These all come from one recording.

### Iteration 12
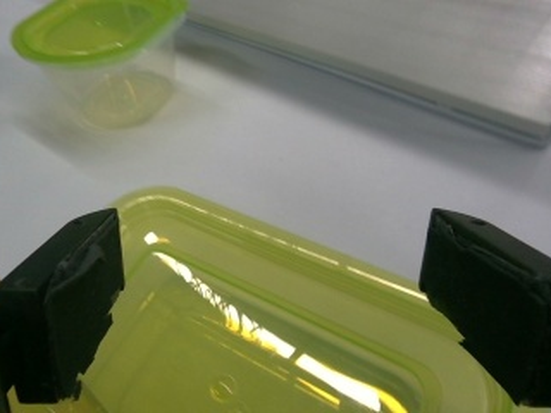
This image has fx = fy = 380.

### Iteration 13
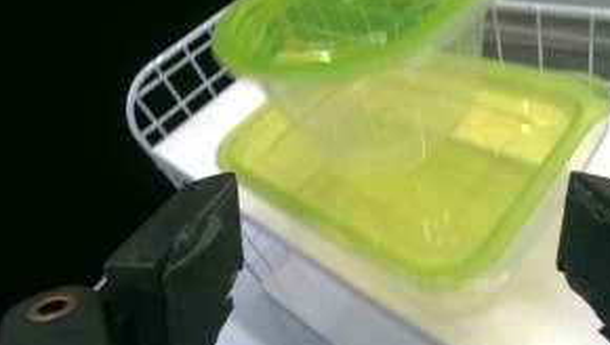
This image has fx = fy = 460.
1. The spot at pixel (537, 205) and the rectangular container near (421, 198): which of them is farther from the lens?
The rectangular container near (421, 198) is deeper.
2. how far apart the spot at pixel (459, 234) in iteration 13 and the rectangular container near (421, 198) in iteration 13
About 26 millimeters apart.
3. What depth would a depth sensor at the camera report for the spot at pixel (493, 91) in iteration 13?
The depth is 197 millimeters.
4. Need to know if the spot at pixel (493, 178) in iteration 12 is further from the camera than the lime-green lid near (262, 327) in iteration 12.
yep
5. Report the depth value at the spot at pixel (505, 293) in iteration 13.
Looks like 173 millimeters.
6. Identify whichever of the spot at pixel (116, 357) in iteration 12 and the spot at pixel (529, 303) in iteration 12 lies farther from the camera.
The spot at pixel (116, 357) in iteration 12, by depth.
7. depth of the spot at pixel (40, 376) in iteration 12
I'd estimate 60 millimeters.
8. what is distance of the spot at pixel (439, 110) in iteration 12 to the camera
Close to 253 millimeters.
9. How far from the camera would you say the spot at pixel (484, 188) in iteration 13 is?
Somewhere near 166 millimeters.
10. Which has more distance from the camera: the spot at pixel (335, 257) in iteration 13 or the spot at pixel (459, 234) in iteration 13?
The spot at pixel (335, 257) in iteration 13 is farther.
